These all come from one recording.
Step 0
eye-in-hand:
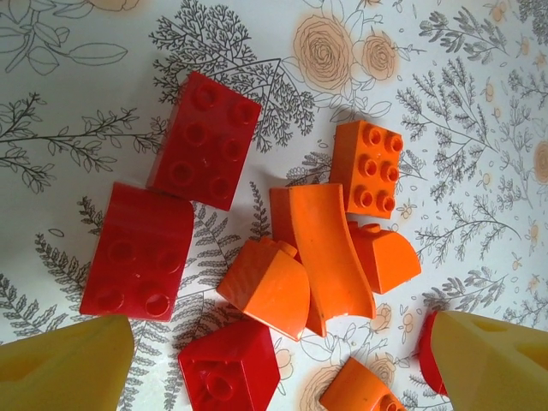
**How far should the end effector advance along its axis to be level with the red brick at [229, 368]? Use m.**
0.025

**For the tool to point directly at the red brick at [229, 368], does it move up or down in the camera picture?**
down

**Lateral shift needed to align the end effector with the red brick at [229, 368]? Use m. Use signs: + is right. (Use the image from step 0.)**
-0.021

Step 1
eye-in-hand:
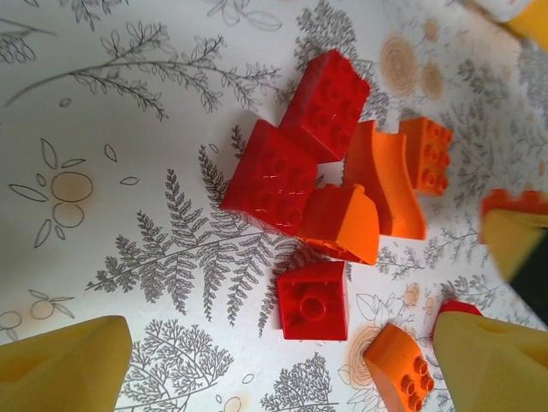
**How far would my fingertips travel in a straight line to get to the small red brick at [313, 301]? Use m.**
0.076

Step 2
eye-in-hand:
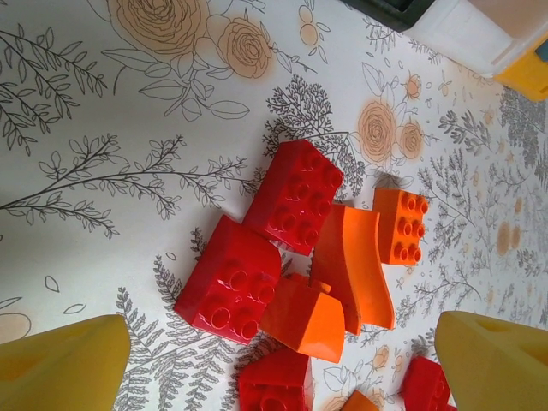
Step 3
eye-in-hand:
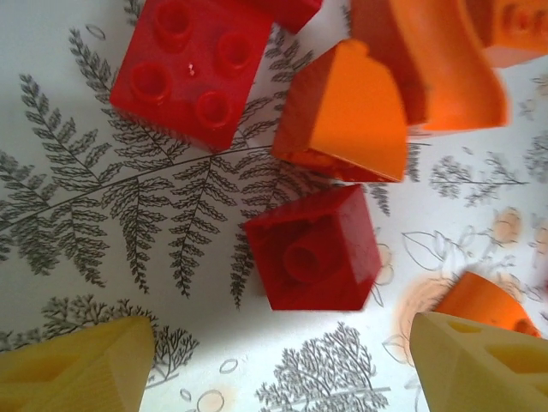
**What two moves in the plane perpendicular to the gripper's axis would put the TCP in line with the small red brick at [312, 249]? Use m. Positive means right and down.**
0.009, -0.017

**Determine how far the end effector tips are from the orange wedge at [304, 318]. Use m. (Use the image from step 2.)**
0.062

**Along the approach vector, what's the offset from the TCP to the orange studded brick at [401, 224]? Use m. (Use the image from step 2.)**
0.115

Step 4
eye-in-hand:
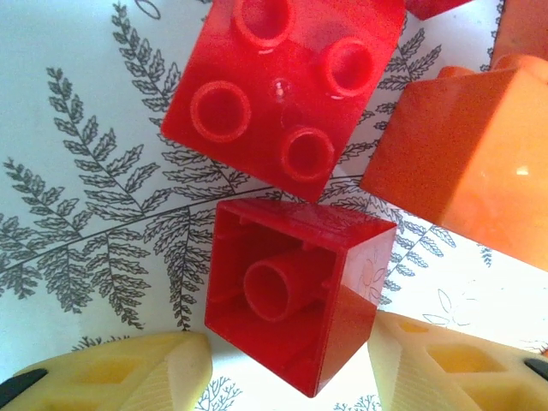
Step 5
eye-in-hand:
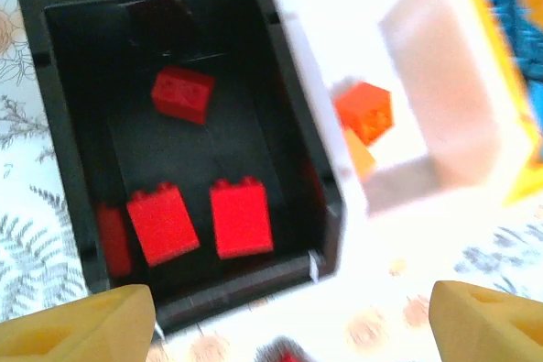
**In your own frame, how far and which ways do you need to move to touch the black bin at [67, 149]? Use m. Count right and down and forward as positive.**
-0.098, -0.011, 0.074

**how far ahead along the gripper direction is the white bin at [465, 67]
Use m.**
0.156

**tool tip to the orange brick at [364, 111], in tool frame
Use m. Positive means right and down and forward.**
0.051, -0.001, 0.165

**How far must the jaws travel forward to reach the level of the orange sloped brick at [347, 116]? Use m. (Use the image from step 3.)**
0.020

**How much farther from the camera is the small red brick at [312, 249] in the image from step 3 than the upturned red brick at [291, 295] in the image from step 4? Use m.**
0.036

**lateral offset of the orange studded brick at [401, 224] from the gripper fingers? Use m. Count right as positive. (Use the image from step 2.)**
0.077

